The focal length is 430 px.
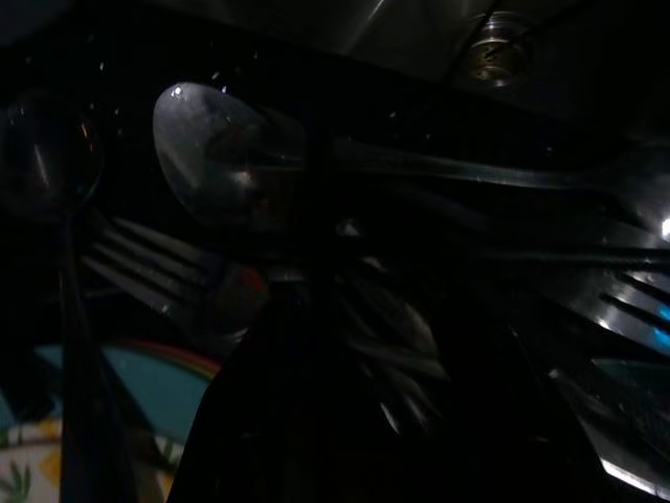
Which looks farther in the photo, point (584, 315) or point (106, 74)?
point (106, 74)

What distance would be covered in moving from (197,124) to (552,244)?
4.59 inches

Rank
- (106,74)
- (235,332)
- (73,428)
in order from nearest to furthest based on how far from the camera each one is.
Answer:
(73,428), (235,332), (106,74)

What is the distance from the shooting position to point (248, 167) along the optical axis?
0.437ft

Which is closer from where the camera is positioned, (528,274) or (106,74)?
(528,274)

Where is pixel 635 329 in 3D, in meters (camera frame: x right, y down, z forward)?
(0.078, 0.021, 0.113)

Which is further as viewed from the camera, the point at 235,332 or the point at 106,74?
the point at 106,74

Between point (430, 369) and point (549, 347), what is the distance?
0.034m

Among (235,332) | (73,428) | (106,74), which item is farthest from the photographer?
(106,74)

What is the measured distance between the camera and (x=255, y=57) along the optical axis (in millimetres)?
180

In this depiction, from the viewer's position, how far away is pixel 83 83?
0.632 ft

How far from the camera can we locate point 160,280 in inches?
5.42

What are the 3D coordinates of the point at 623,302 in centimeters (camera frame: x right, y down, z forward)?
(7.7, 1.4, 11.5)

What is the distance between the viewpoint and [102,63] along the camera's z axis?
19.6 centimetres

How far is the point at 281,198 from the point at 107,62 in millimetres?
130

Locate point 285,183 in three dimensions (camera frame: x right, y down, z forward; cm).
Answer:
(-1.7, -2.0, 13.2)

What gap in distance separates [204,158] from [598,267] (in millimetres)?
124

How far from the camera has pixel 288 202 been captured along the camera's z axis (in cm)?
13.1

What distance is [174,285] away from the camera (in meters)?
0.137

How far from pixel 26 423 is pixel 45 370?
0.016 metres

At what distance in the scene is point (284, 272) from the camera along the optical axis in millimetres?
124

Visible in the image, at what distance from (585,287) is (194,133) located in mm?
130

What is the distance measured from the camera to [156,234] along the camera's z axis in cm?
14.6
